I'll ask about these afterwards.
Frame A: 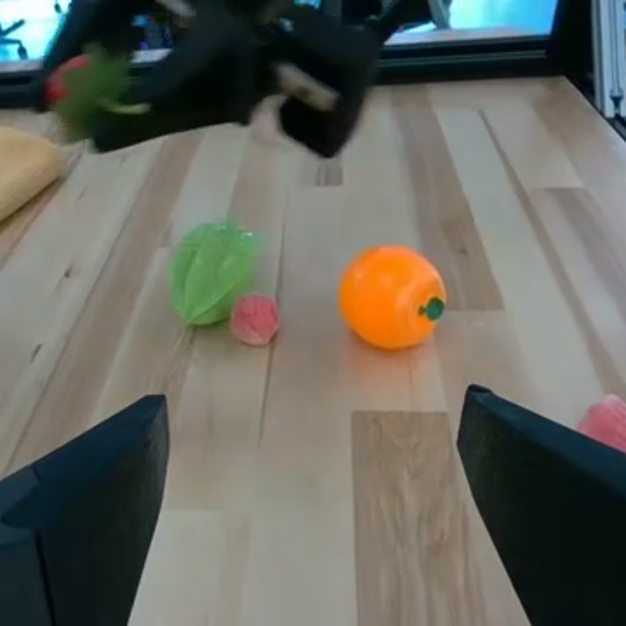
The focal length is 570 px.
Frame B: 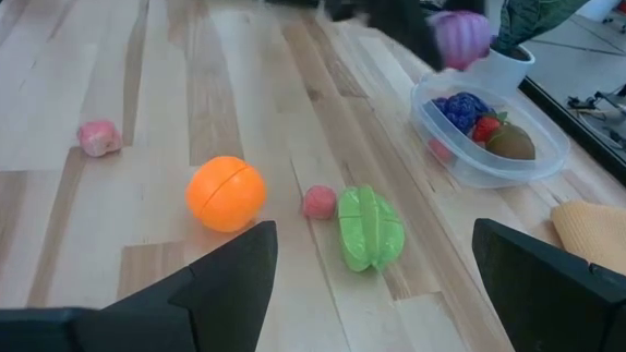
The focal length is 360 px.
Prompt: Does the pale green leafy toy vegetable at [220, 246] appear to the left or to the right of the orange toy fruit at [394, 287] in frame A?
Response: left

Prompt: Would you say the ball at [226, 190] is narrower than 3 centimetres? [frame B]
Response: no

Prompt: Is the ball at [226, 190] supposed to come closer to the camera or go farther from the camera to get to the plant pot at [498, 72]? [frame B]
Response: farther

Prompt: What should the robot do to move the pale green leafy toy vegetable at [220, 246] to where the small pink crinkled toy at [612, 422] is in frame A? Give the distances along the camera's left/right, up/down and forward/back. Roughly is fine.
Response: right 17 centimetres, down 9 centimetres and back 10 centimetres

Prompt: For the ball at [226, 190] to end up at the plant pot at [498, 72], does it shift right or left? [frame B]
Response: right

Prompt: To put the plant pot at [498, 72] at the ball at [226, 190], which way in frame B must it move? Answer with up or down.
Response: down

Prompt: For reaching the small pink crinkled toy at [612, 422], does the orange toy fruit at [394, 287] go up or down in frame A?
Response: down

